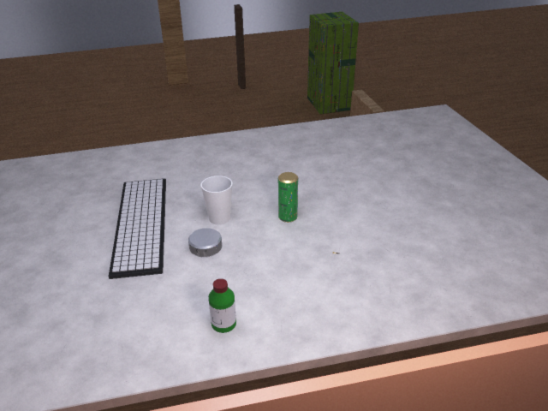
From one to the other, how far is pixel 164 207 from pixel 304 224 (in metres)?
0.40

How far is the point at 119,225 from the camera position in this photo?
4.519 ft

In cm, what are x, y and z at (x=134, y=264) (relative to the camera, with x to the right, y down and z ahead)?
(-34.1, 14.4, 124.0)

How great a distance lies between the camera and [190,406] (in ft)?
2.20

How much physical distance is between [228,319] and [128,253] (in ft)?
1.20

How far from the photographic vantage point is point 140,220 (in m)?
1.40

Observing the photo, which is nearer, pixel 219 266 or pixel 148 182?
pixel 219 266

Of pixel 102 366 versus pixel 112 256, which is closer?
pixel 102 366

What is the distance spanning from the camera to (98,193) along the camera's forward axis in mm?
1536

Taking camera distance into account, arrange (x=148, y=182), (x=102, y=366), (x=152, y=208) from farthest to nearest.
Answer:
(x=148, y=182) → (x=152, y=208) → (x=102, y=366)

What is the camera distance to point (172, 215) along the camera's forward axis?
143.9cm

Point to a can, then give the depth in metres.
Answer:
(288, 197), 1.354 metres

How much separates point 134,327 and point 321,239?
0.52 meters

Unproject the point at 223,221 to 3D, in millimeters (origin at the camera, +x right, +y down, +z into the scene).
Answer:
(-137, 43, 1396)

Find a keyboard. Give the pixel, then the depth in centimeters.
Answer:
[139,230], 135.2 centimeters

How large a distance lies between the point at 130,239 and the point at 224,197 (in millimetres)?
270

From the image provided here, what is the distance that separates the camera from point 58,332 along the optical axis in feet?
3.55

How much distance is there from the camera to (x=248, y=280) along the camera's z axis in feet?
3.99

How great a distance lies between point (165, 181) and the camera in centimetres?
157.0

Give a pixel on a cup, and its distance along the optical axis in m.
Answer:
(217, 199), 1.342 m
